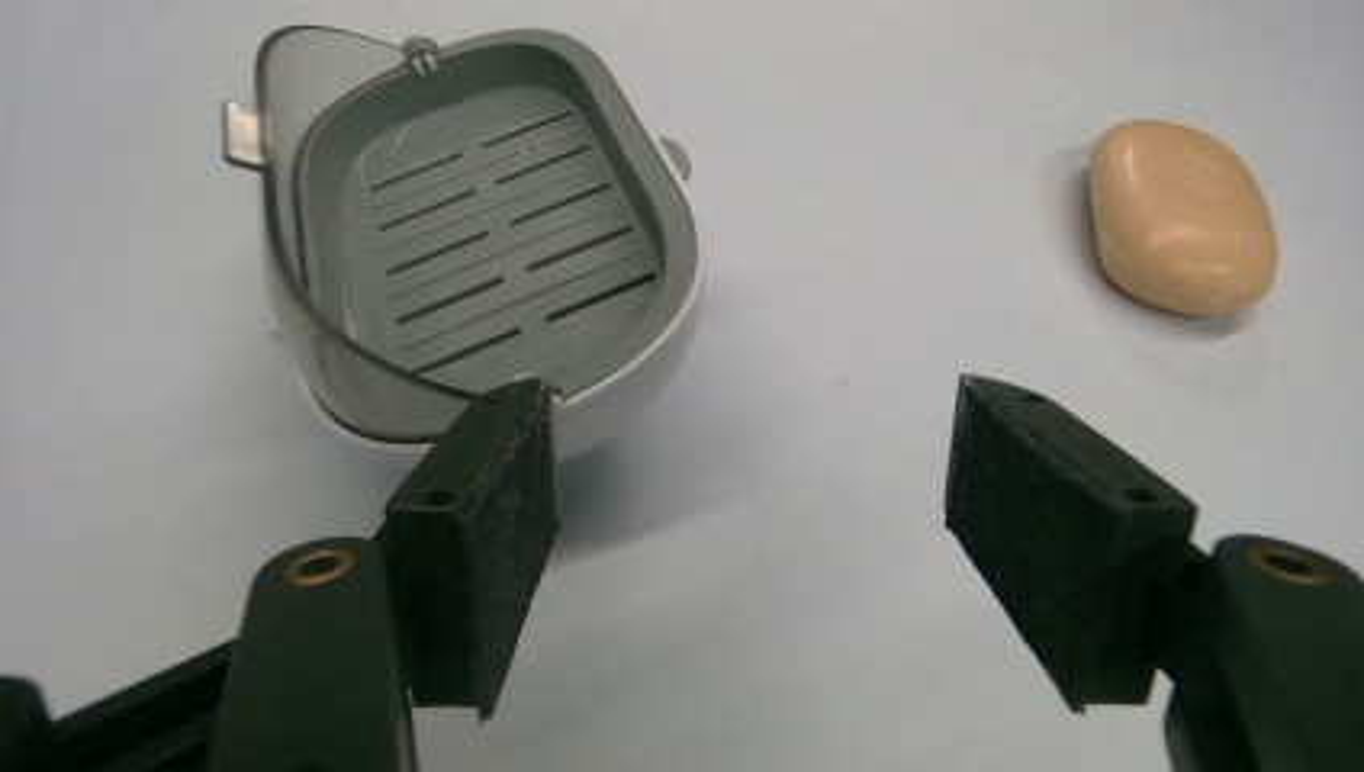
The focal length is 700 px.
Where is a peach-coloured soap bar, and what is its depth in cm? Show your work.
Pixel: (1182, 210)
Edge pixels: (1098, 228), (1264, 206)
Size in the image = sqrt((1264 - 1098)**2 + (228 - 206)**2) = 167 px
Actual size ~ 5.5 cm
Depth = focal length * actual size / size in the image = 700 * 5.5 / 167 = 23.1 cm
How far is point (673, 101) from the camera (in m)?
0.27
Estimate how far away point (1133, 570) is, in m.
0.07
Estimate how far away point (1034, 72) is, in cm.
31.7
